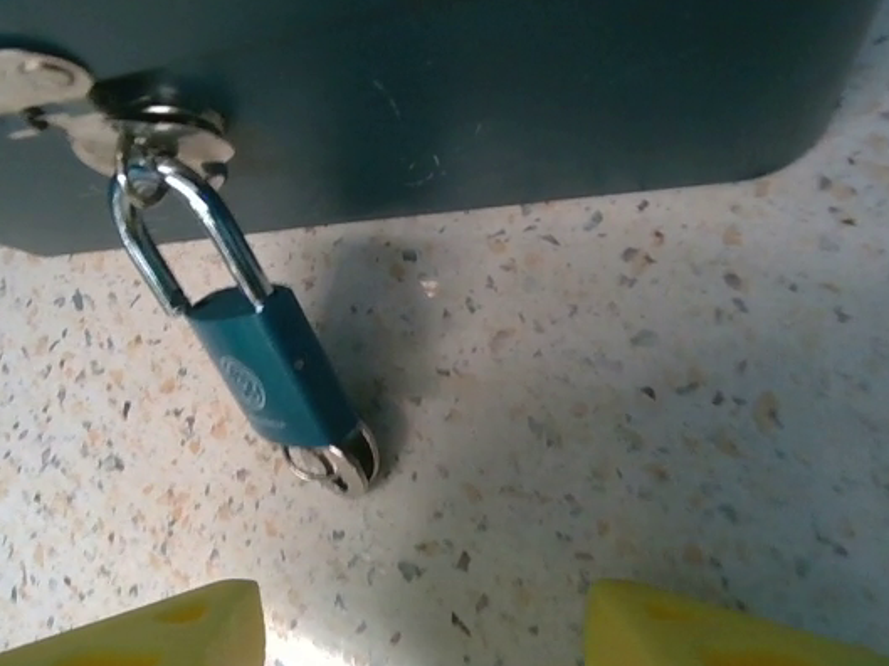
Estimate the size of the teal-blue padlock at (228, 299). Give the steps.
Physical size: about 6.0 cm
Edges: (125, 161), (367, 486)
Size in the image = sqrt((367 - 125)^2 + (486 - 161)^2) = 405 px
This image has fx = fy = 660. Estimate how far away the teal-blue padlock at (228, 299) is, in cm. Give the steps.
Distance = focal length * physical size / size in the image = 660 * 6.0 / 405 = 9.8 cm
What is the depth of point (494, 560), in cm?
10.7
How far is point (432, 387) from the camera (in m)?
0.114
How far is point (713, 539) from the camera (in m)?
0.095
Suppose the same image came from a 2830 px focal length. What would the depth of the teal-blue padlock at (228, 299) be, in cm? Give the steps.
Distance = focal length * physical size / size in the image = 2830 * 6.0 / 405 = 41.9 cm
